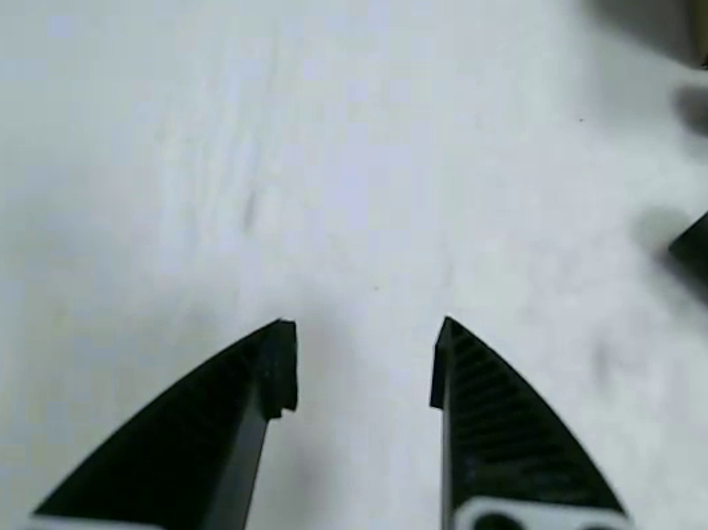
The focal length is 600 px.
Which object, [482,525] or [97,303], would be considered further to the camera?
[97,303]

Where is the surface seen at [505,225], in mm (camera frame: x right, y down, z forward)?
(45, -12, 182)

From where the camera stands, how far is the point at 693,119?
7.45 inches

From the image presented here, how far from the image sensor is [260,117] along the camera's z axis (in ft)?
0.672

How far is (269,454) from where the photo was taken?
6.42 inches

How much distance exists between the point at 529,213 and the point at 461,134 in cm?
3.4

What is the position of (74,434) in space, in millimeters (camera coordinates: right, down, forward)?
(-79, 48, 170)

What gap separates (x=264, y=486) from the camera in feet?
0.526

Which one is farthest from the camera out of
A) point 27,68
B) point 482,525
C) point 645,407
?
point 27,68

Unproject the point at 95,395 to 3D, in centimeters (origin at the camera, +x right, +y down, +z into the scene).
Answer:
(-7.5, 3.8, 17.3)

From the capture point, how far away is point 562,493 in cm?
8.3

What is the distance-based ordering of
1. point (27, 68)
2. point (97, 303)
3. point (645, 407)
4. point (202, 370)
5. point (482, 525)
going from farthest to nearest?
point (27, 68), point (97, 303), point (645, 407), point (202, 370), point (482, 525)

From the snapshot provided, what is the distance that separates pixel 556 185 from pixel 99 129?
154mm

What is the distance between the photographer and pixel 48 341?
0.181 m

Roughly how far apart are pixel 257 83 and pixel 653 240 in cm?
13.6

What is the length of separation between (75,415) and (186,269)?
5.2 centimetres

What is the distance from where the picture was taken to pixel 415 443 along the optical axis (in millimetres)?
161

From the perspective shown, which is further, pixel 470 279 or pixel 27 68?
pixel 27 68

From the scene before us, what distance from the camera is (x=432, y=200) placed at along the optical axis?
7.37 inches

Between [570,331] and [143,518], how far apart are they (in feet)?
0.413

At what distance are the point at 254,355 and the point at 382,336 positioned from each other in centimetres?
5.8

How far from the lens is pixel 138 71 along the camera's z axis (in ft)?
0.712
